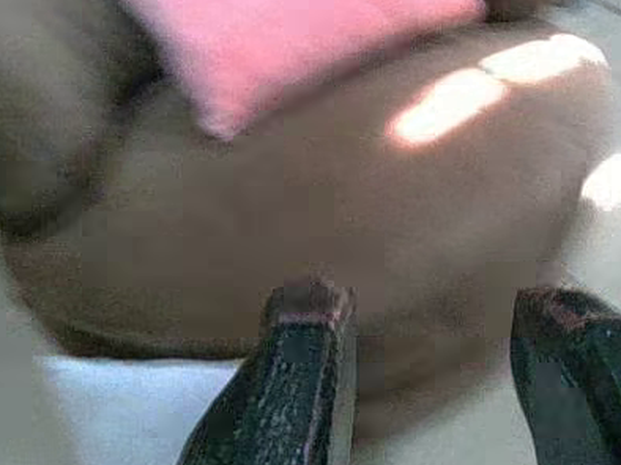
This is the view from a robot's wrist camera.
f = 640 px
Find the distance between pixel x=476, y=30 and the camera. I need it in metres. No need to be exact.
roughly 0.82 metres
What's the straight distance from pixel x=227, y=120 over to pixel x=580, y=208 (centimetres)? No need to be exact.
roughly 40 centimetres
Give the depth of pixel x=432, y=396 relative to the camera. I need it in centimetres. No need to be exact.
roughly 74 centimetres
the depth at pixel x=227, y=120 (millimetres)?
roughly 701 millimetres
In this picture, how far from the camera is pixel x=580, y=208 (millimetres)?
roughly 682 millimetres
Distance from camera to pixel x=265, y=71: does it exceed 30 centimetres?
yes
